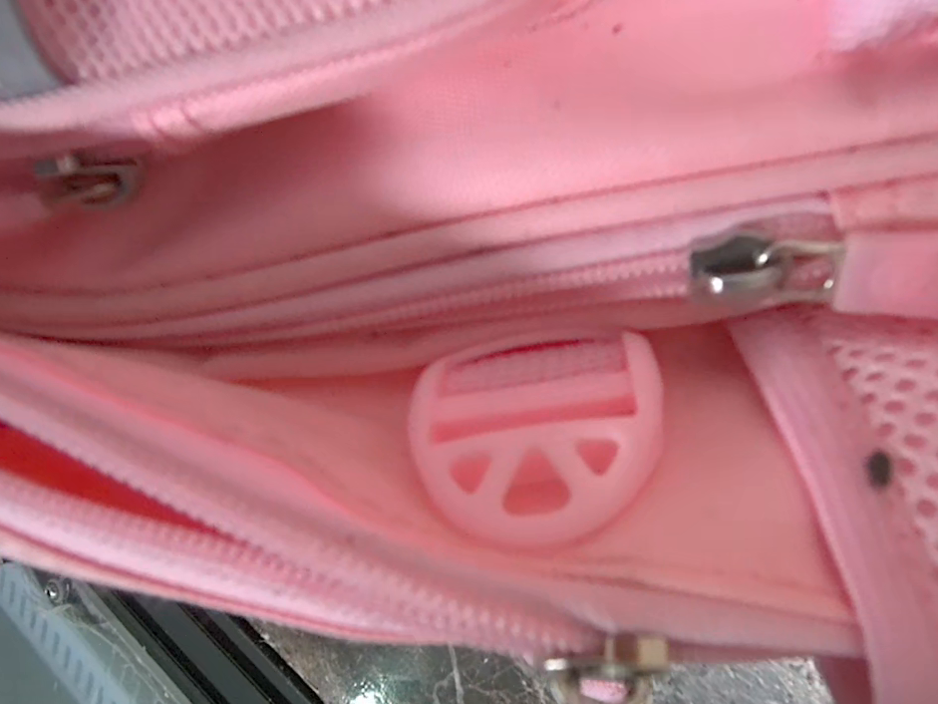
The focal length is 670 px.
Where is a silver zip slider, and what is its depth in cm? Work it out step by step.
Location: (749, 269)
Opposite edges: (689, 261), (836, 281)
Span in pixels = sqrt((836 - 689)**2 + (281 - 261)**2) = 148 px
Real span ~ 1.9 cm
Depth = focal length * real span / span in pixels = 670 * 1.9 / 148 = 8.6 cm
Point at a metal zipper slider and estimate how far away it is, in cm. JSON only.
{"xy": [85, 181], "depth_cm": 9.9}
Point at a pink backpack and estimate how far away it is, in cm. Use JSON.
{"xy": [476, 231], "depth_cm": 9.5}
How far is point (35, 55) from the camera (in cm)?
9.0
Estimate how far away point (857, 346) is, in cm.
9.1
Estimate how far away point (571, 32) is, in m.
0.09
